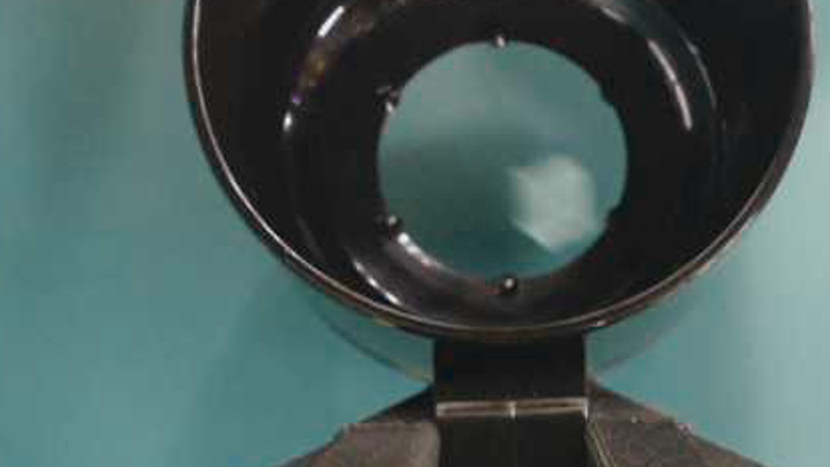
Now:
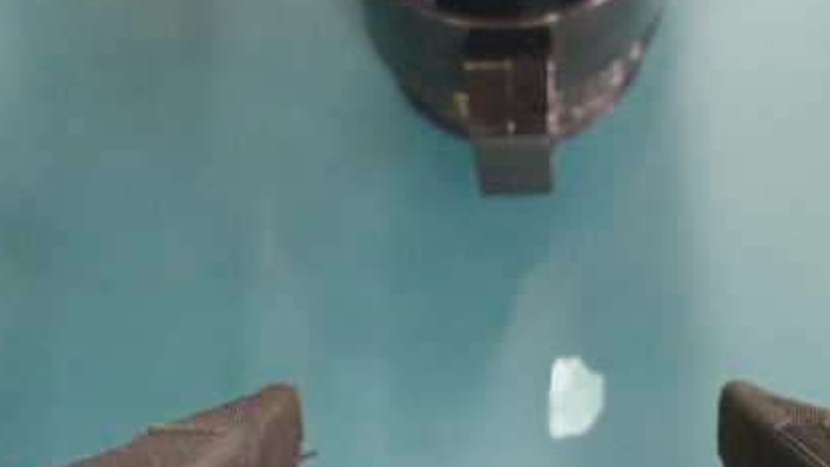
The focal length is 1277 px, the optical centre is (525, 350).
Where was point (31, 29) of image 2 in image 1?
out of view
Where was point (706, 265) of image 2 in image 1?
out of view
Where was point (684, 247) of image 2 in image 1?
out of view
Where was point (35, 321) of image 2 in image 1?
out of view
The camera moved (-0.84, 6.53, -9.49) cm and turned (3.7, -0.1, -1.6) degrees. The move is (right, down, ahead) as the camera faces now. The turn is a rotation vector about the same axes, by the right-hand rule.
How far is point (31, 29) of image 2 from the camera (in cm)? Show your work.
Same point in image 1: out of view, so can't triangulate
Estimated depth ≈ 32.3 cm
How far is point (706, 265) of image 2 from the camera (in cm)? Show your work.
Same point in image 1: out of view, so can't triangulate
Estimated depth ≈ 30.0 cm
